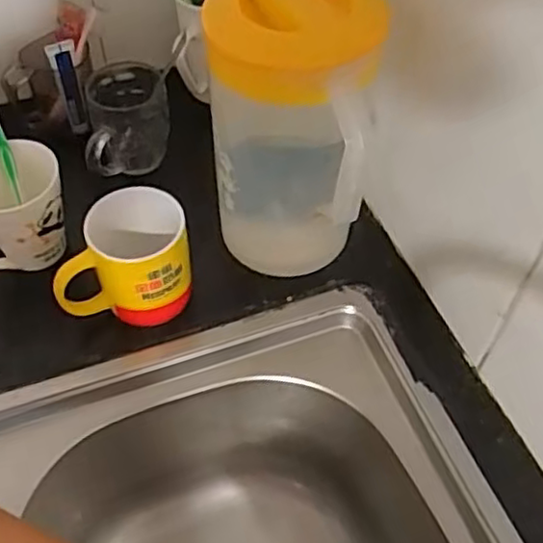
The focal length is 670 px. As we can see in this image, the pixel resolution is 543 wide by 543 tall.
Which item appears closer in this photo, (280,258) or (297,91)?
(297,91)

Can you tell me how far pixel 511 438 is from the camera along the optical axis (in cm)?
52.7

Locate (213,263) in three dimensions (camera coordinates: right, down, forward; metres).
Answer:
(-0.064, -0.009, 0.733)

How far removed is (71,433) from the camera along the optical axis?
0.540 metres

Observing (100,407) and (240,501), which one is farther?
(240,501)

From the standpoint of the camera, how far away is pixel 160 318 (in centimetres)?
57.1

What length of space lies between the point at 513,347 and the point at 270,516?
0.301 meters

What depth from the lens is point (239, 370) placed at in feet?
1.880

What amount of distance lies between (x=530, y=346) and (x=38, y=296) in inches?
23.54

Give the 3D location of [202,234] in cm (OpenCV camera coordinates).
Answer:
(-7.4, -4.0, 72.2)

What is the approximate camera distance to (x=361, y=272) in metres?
0.622

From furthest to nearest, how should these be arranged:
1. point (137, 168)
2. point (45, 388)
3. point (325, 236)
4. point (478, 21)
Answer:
point (137, 168) > point (325, 236) > point (45, 388) > point (478, 21)

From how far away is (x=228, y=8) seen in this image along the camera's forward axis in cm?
47.3

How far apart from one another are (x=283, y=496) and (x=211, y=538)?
8.4 centimetres

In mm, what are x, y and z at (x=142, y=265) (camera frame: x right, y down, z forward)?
(-101, -5, 519)

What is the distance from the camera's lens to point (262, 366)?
576mm

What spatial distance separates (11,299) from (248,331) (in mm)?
404

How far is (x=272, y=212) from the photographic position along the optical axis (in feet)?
2.169

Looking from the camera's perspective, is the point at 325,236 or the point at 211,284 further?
the point at 211,284

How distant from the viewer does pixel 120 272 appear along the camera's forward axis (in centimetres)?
52.3

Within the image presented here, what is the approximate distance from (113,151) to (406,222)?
292mm

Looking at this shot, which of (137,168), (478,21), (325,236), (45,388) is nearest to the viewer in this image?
(478,21)

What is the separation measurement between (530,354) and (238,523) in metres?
0.336
